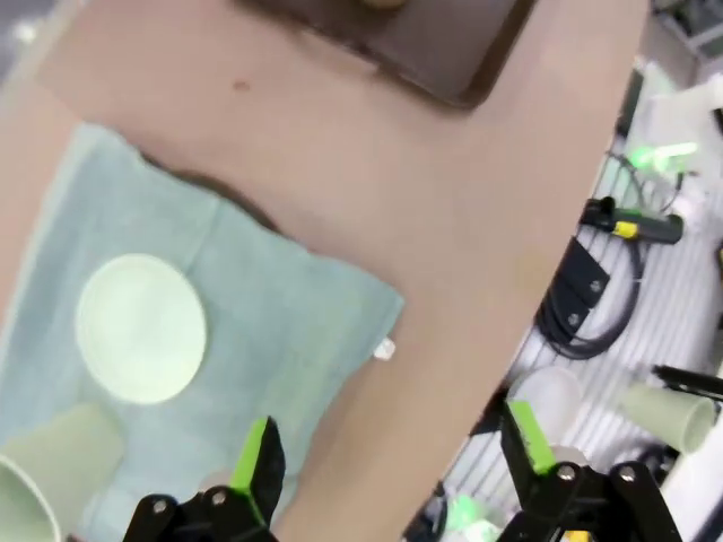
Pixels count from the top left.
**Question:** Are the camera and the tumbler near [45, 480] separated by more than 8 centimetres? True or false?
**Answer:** True.

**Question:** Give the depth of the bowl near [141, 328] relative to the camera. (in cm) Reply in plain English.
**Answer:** The bowl near [141, 328] sits about 28.6 centimetres away.

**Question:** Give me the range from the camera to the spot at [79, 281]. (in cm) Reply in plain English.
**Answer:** That's 32.1 centimetres.

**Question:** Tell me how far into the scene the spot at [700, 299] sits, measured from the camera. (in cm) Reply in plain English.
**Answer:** 59.5 centimetres.

